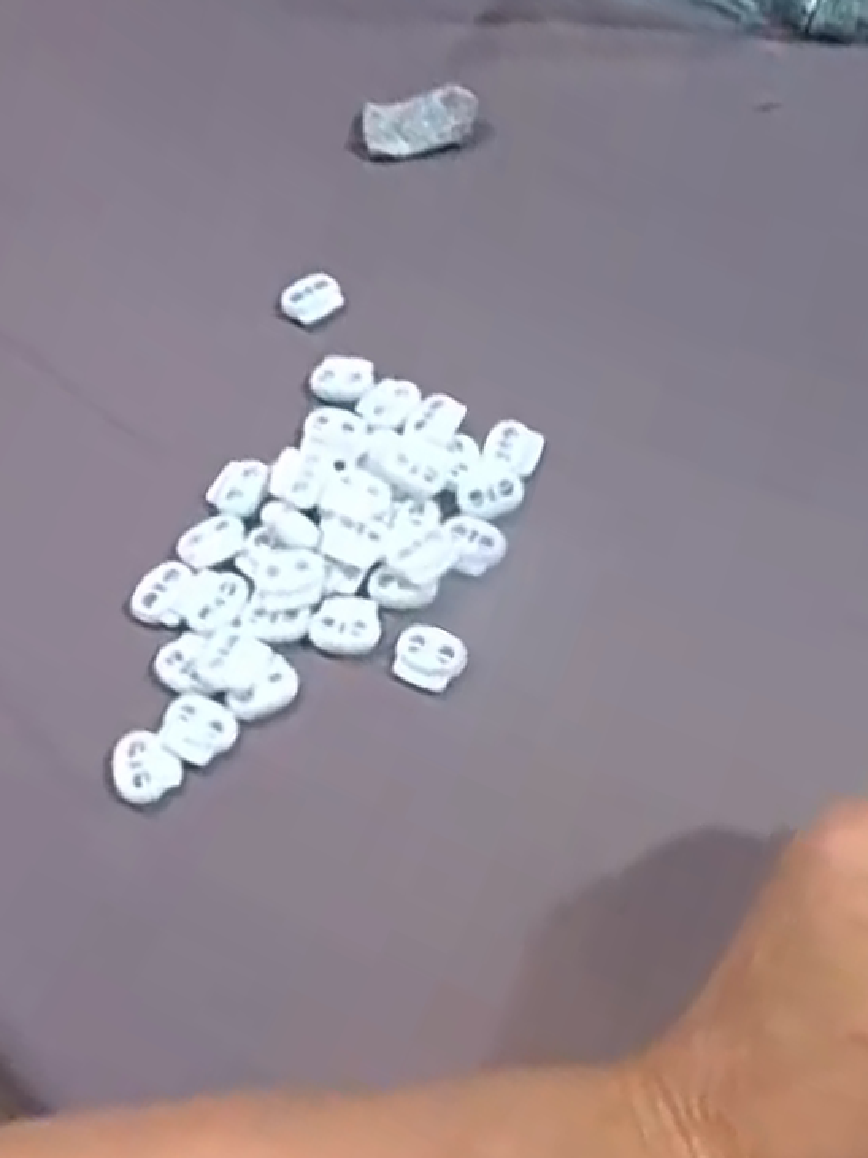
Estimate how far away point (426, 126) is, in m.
0.483
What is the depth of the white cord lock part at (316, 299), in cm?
44.7
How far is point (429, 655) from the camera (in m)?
0.370
